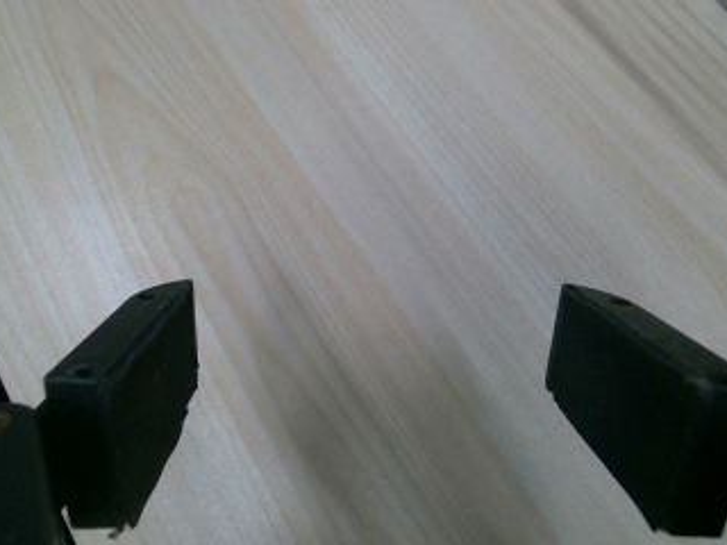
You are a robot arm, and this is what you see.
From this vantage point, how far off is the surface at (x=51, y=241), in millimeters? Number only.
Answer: 143
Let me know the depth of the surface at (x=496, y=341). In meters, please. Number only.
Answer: 0.139
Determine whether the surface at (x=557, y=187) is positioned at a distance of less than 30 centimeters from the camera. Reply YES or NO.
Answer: YES
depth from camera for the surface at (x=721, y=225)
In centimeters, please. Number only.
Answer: 14.7
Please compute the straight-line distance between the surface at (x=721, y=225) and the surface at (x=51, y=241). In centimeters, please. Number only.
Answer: 19.6
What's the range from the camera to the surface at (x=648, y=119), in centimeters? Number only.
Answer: 15.4
